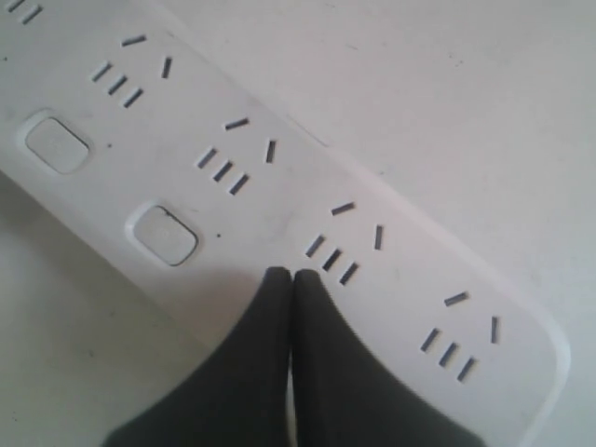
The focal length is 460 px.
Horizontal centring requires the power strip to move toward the right.
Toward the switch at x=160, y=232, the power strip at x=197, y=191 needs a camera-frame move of 9 millimetres left, 11 millimetres down and 3 millimetres back.
